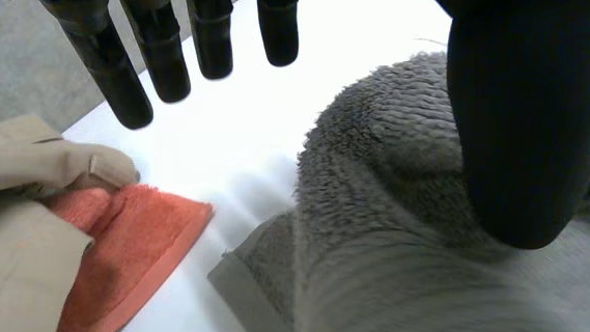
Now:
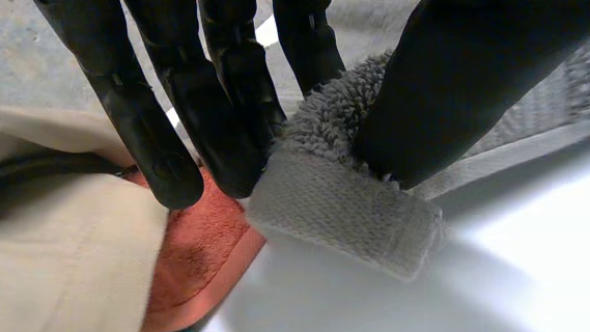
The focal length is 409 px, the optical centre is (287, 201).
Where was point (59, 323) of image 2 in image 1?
out of view
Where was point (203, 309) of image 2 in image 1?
[109, 330]
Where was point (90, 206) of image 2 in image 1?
[15, 243]
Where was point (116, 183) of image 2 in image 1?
[42, 218]
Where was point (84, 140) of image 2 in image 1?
[14, 180]
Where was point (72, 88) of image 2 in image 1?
[20, 57]
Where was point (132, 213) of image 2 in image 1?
[51, 251]
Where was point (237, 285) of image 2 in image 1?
[140, 312]
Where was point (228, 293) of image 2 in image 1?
[132, 317]
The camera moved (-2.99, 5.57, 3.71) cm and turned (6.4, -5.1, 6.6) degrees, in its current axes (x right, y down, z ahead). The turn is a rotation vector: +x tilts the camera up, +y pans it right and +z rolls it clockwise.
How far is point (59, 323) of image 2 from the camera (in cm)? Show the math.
Match in image 1: out of view, so can't triangulate
Depth by eye ≈ 13.0 cm
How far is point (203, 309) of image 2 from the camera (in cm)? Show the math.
Match in image 1: (109, 330)
Lens distortion: small
Without the rotation = (109, 330) rotated by (-6.4, 5.1, -6.6) degrees = (162, 395)
Parallax in y = 395 - 309 = 86 px
Pixels from centre = 395 - 201 = 194 px
Depth = (focal length · move down - pixels from centre · move ahead) / parallax = (409 · 5.57 - 194 · 3.71) / 86 = (2278.13 - 719.74) / 86 = 1558.39 / 86 = 18.1 cm
